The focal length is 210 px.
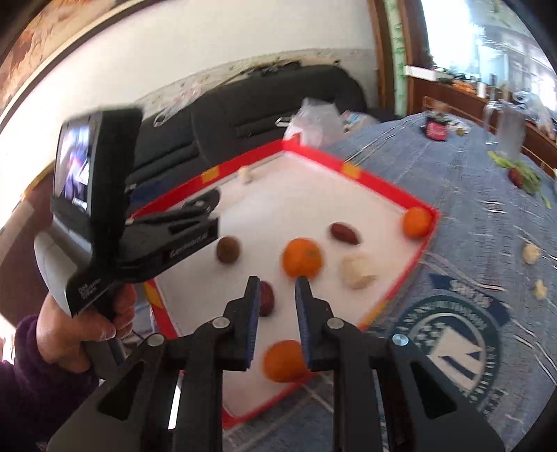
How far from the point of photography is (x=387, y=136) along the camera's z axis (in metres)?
0.36

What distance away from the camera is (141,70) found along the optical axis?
0.76m

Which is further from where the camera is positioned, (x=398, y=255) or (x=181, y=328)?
(x=398, y=255)

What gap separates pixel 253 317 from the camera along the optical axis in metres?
0.09

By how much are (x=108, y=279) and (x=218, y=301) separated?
98 millimetres

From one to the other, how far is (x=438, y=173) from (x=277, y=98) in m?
0.93

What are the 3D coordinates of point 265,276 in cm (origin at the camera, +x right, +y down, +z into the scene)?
(-0.9, 4.0, 18.2)

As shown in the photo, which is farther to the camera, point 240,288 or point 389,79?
point 389,79

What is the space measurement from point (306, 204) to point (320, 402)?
199mm

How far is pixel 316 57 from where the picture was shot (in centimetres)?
104.4

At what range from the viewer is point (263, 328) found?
5.89 inches

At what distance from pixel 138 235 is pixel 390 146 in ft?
1.30

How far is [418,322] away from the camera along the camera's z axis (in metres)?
0.13

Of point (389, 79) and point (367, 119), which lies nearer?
point (367, 119)

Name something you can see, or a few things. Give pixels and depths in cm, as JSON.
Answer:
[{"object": "red-rimmed white tray", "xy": [376, 181], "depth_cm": 22.8}]

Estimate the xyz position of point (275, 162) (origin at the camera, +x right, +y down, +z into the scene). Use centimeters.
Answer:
(-0.1, -10.3, 32.1)

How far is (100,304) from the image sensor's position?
3.34 inches

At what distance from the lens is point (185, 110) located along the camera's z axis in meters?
0.84
